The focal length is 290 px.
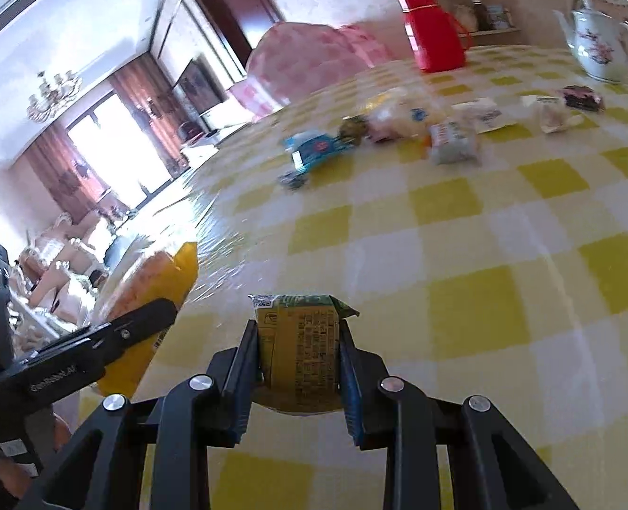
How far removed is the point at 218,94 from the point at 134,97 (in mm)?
2257

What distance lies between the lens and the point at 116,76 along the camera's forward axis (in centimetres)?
340.9

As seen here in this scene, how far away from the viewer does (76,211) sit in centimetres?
377.6

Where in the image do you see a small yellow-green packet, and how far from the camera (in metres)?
(300, 345), 0.103 metres

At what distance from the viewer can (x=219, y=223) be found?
383mm

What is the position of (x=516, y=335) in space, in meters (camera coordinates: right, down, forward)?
(0.109, 0.042, 0.123)

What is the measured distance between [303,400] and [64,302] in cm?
249.5

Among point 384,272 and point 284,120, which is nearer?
point 384,272

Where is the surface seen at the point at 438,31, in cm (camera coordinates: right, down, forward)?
(30.4, -52.5, 48.4)

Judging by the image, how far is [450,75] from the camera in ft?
1.65

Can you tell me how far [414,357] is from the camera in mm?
144

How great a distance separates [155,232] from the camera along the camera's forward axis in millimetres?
500

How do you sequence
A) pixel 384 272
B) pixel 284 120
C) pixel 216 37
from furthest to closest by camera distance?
pixel 216 37 > pixel 284 120 > pixel 384 272

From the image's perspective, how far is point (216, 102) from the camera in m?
3.20

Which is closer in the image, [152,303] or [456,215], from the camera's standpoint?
[152,303]

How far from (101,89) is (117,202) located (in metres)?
2.11

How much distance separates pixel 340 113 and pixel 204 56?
3052 mm

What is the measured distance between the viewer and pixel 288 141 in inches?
14.99
